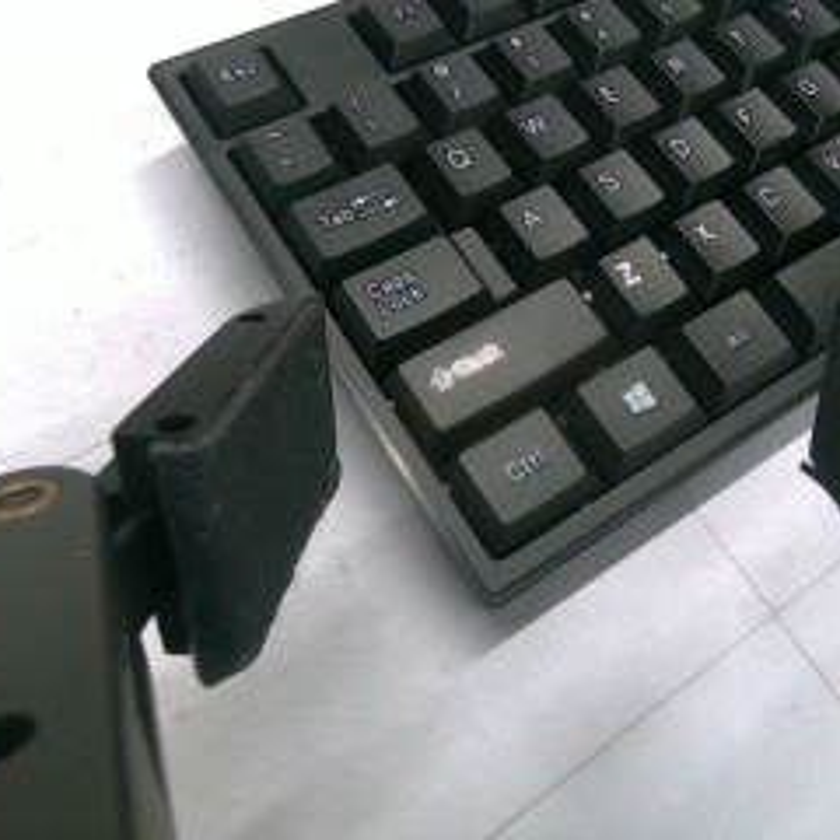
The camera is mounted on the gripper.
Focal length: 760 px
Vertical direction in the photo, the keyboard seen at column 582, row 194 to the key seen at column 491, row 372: down.
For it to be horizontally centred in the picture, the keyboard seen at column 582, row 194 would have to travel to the left.
